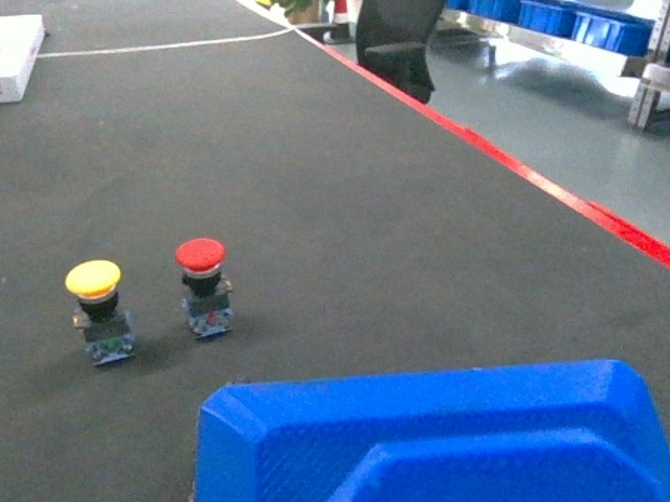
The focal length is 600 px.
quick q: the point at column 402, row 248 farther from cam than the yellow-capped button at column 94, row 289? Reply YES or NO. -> YES.
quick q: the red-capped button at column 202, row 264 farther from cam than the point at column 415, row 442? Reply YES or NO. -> YES.
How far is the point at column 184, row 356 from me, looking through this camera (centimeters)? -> 47.8 centimeters.
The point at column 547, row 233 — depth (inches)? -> 26.1 inches.
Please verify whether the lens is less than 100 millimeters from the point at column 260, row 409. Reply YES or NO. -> YES.
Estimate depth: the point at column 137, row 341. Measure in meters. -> 0.494 meters.
